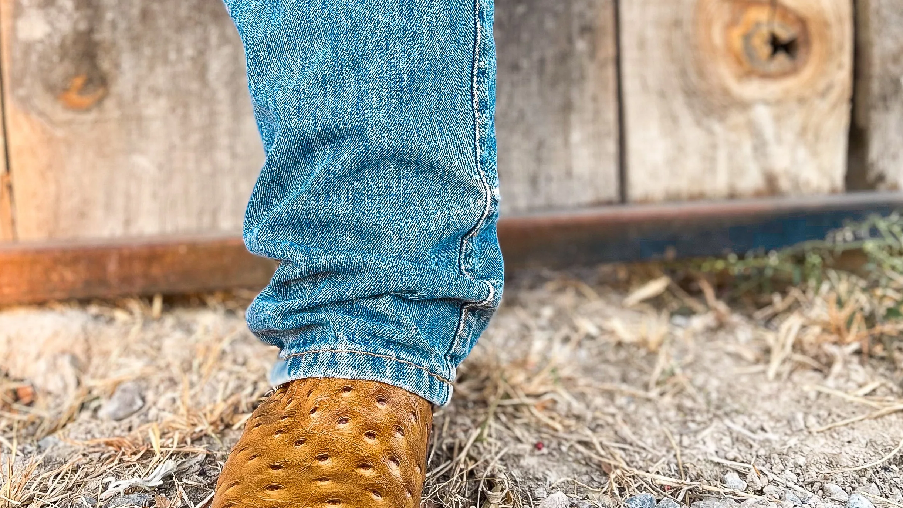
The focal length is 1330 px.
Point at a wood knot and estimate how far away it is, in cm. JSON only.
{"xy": [768, 39], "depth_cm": 102.2}
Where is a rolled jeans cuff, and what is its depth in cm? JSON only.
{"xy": [362, 369], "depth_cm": 68.2}
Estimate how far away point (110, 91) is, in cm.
96.4
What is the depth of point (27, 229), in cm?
96.7
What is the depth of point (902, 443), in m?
0.771
